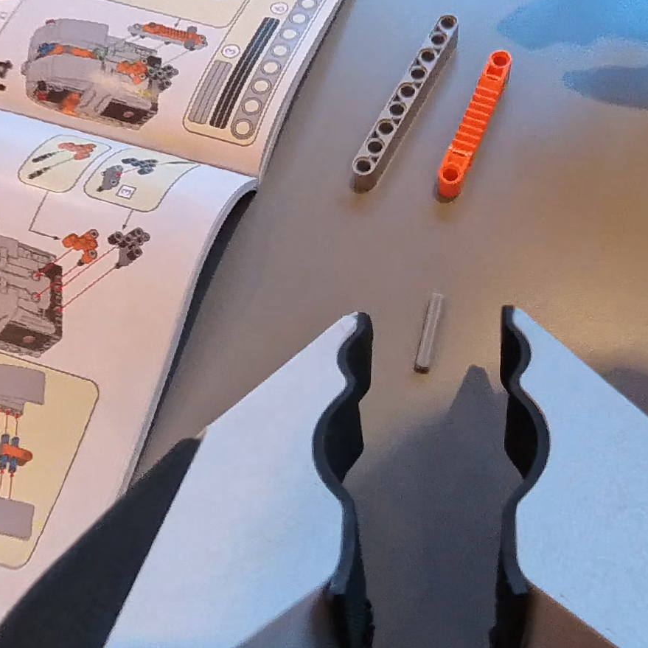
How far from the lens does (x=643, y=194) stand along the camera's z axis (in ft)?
0.59

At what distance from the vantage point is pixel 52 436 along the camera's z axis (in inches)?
7.09

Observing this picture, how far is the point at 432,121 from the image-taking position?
20.4 cm

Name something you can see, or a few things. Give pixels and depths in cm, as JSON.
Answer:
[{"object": "short grey axle", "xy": [427, 331], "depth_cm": 17.2}, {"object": "orange toothed bar", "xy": [474, 123], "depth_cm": 19.4}, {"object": "open instruction booklet", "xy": [54, 153], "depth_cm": 20.3}]

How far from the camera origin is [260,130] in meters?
0.20

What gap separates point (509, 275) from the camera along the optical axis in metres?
0.18

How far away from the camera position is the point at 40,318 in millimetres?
188

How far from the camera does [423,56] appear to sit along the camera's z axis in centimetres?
20.8

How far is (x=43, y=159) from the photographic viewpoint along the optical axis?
202 mm

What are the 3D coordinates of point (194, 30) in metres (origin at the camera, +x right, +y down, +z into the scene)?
(-0.040, -0.098, 0.223)
